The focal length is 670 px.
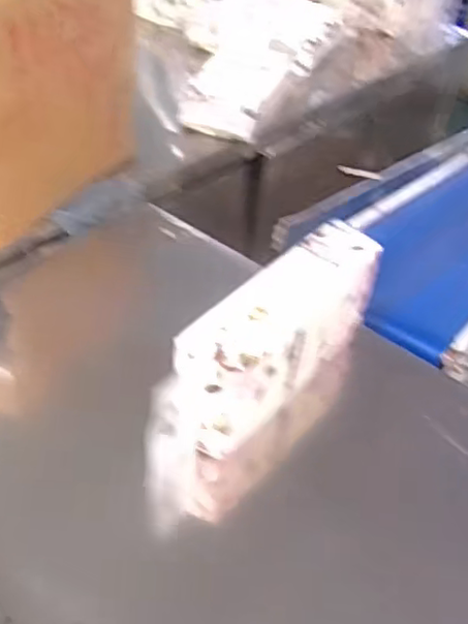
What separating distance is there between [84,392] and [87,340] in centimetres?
10.0

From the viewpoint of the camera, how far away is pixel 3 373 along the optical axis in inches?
47.90

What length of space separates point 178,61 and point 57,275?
928 millimetres

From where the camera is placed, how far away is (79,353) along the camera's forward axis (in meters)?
1.25

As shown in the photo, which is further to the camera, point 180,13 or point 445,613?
point 180,13

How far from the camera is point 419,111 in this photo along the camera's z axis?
2.37 meters

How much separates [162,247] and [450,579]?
0.71m

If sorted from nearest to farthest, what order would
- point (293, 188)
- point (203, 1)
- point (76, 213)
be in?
point (76, 213) → point (293, 188) → point (203, 1)

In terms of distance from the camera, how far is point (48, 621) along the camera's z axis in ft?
2.17

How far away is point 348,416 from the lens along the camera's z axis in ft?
3.38

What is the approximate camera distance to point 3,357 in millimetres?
1215

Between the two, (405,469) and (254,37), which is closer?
(405,469)

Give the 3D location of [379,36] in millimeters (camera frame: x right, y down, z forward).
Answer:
(418, -784, 1973)

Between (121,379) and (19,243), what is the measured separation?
32.6cm

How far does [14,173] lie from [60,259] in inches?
8.11

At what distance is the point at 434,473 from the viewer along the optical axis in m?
0.92

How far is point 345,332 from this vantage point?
0.98 m

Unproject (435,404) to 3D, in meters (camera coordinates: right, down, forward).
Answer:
(0.288, 0.133, 0.944)

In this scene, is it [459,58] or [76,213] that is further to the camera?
[459,58]

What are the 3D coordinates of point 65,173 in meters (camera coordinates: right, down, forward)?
(-0.288, -0.235, 1.163)

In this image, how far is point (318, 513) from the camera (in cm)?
102.1

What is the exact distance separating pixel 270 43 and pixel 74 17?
2.504ft

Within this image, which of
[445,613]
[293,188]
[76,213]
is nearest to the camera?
[445,613]
